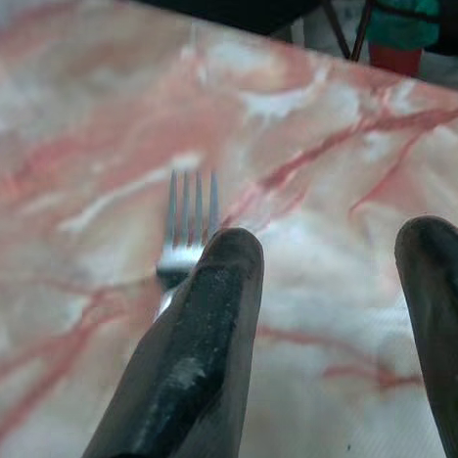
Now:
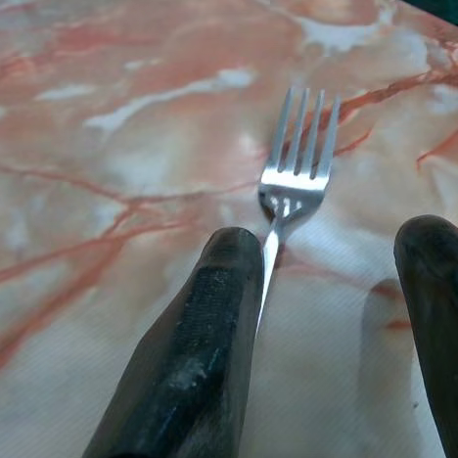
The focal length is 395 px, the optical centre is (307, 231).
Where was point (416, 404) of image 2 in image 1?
[349, 446]
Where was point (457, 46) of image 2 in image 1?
[387, 91]
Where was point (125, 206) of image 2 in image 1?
[91, 299]
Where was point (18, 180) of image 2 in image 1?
[1, 291]
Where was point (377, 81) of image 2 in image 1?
[312, 140]
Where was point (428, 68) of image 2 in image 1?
[359, 117]
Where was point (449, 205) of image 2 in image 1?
[380, 248]
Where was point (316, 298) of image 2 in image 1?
[256, 358]
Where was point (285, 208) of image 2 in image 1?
hidden
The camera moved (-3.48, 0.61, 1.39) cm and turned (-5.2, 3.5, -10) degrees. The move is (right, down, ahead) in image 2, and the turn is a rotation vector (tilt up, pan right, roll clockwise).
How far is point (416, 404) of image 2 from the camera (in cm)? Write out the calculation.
Same point in image 1: (349, 446)
Lens distortion: small
Corrected for the turn = (349, 446) rotated by (5.2, -3.5, 10) degrees = (290, 403)
Parallax in x = 290 - 416 = -126 px
Pixels from centre = 290 - 307 = -17 px
Depth = (focal length * move right - pixels from centre * move ahead) / parallax = (395 * (-3.48) - (-17) * 1.39) / (-126) = (-1374.6 - (-23.63)) / (-126) = -1350.97 / (-126) = 10.7 cm
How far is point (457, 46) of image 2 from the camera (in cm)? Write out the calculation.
Same point in image 1: (387, 91)
Lens distortion: small
Corrected for the turn = (387, 91) rotated by (5.2, -3.5, 10) degrees = (391, 66)
Parallax in x = 391 - 457 = -66 px
Pixels from centre = 391 - 307 = 84 px
Depth = (focal length * move right - pixels from centre * move ahead) / parallax = (395 * (-3.48) - 84 * 1.39) / (-66) = (-1374.6 - 116.76) / (-66) = -1491.36 / (-66) = 22.6 cm
